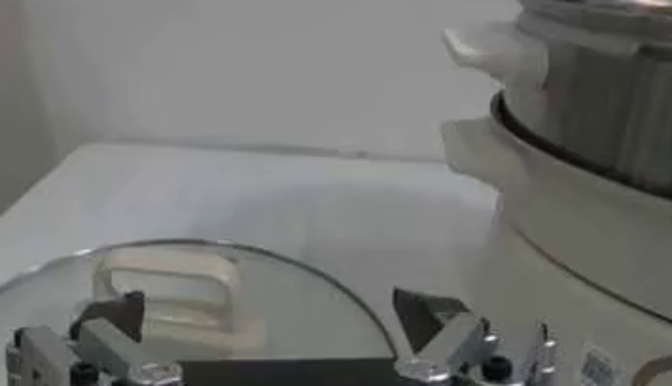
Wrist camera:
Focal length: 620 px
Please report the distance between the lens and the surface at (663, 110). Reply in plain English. The depth of the surface at (663, 110) is 27.6 centimeters.
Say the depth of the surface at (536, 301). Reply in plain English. From where the picture was taken, the surface at (536, 301) is about 35.7 centimeters away.
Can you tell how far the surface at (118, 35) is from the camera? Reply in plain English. The depth of the surface at (118, 35) is 69.1 centimeters.
